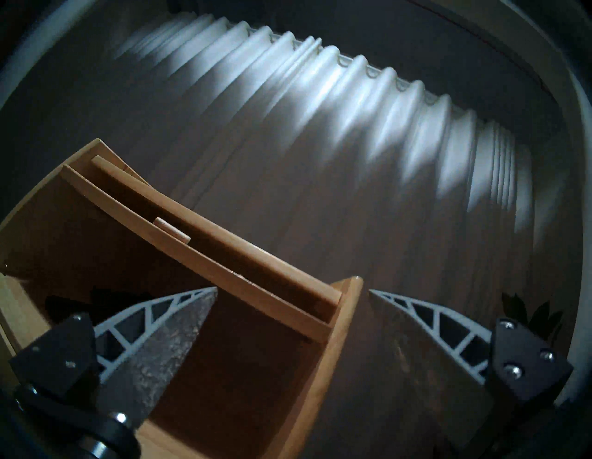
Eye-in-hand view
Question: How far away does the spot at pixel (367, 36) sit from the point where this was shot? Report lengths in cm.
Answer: ~189 cm

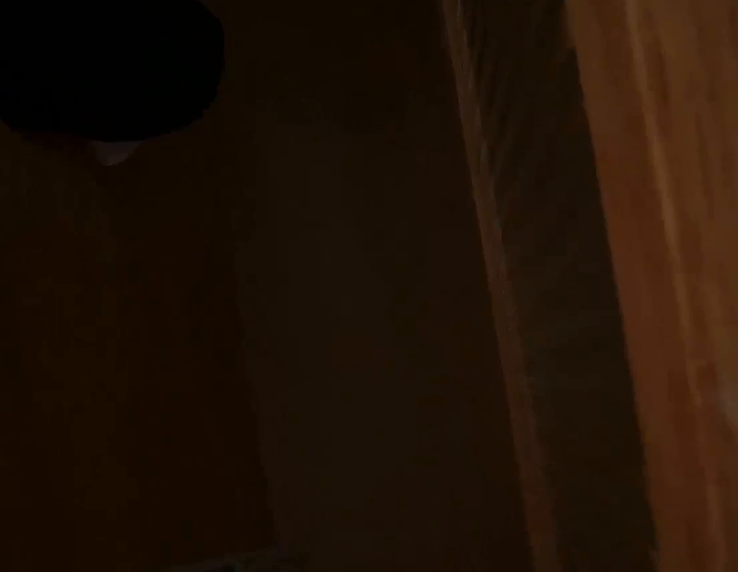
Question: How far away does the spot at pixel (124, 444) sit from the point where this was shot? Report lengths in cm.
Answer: ~26 cm

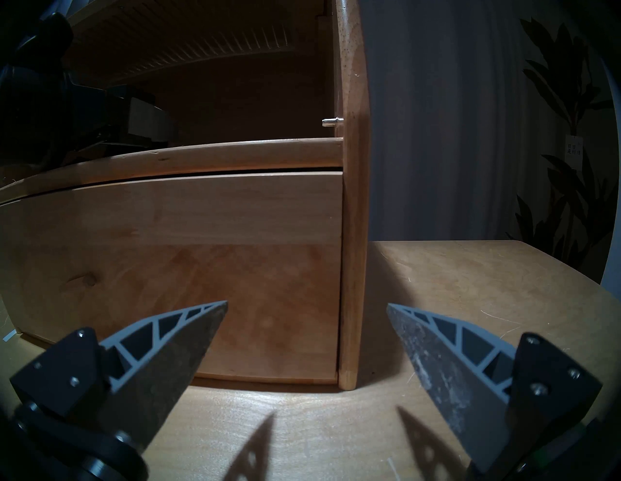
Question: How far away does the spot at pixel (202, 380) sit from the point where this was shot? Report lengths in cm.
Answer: ~17 cm

